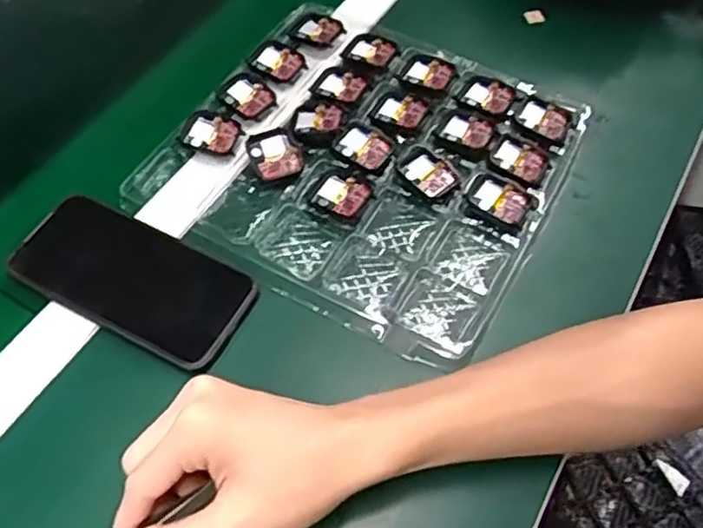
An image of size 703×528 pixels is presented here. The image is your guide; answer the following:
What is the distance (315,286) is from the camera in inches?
18.10

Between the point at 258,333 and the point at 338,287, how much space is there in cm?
6.2

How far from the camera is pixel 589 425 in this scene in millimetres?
376

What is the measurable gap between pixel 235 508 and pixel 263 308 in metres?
0.15

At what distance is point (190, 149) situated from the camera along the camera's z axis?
51.7 centimetres

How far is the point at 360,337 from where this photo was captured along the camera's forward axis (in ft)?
1.44

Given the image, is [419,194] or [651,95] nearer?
[419,194]

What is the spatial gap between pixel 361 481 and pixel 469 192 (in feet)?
0.77

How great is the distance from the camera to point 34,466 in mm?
538

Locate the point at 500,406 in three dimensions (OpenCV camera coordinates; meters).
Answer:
(0.081, 0.078, 0.365)

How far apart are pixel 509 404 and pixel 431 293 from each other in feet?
0.37

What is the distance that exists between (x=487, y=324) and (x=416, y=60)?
24.1 cm

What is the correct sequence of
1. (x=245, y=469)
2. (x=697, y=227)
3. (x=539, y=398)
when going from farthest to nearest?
(x=697, y=227)
(x=539, y=398)
(x=245, y=469)

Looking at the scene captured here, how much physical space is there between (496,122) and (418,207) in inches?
3.85

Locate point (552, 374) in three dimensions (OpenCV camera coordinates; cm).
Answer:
(11.5, 6.4, 38.6)

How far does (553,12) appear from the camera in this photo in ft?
1.96

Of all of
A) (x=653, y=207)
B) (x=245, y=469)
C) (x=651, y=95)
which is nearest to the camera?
(x=245, y=469)

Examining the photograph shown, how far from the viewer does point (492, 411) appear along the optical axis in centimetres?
36.3

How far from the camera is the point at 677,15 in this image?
2.000 feet

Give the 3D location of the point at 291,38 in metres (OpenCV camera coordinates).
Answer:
(-0.053, -0.197, 0.586)

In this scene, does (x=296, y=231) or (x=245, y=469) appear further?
(x=296, y=231)

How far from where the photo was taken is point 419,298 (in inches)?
17.95
